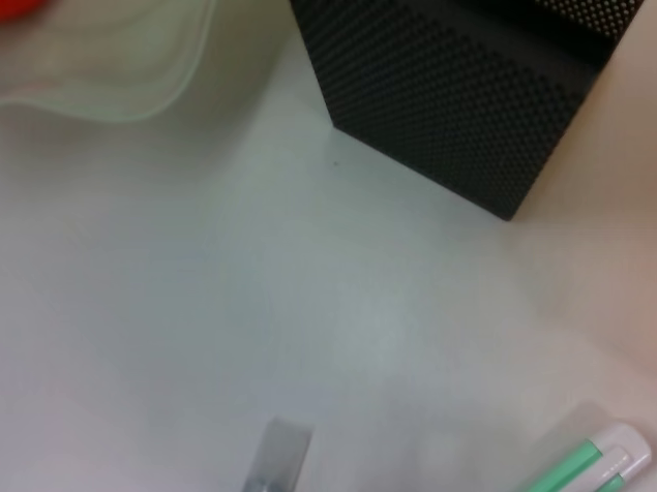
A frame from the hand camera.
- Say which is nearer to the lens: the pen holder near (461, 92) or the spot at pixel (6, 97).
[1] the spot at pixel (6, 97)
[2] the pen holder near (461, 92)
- 2
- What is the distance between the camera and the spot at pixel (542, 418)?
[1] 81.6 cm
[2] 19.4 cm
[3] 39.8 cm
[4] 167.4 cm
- 2
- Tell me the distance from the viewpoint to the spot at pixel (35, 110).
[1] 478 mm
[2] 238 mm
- 2
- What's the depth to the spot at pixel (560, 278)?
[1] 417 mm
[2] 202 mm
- 2
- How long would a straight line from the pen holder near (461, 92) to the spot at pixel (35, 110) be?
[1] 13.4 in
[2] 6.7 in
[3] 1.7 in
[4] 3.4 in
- 2
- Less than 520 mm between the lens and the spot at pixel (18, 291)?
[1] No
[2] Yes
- 2
